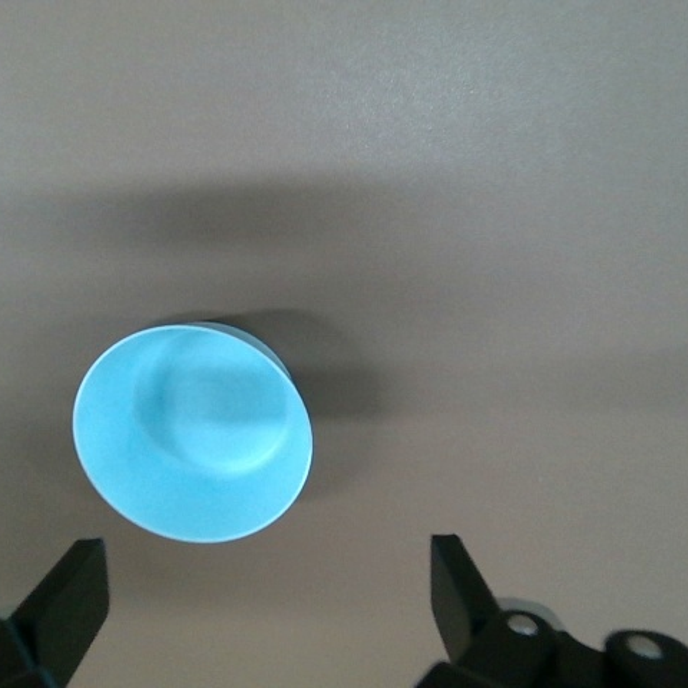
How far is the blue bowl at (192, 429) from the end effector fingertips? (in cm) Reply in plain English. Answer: The separation between the fingertips and the blue bowl at (192, 429) measures 16.6 cm.
